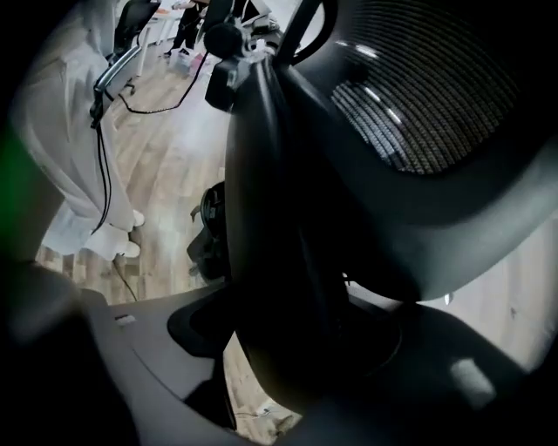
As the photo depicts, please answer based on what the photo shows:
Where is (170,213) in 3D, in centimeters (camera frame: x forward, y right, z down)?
(76.3, -76.5, -5.1)

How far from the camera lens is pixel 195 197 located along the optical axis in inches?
36.23

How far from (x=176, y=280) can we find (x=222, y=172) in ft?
3.209

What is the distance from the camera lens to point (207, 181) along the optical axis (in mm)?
1025

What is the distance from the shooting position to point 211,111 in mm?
1215

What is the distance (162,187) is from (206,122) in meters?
0.927

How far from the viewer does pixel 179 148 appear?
89.2cm

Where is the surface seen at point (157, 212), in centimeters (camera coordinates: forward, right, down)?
(70.2, -83.4, -6.2)

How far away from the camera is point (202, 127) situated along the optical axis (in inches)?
43.04

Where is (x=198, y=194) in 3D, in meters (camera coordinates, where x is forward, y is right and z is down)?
(0.940, -0.650, -0.211)

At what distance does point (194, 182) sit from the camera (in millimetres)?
940

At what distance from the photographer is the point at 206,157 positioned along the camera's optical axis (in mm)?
1063

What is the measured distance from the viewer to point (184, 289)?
27.22 inches

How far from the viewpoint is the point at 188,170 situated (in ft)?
3.027

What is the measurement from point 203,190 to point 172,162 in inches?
14.11
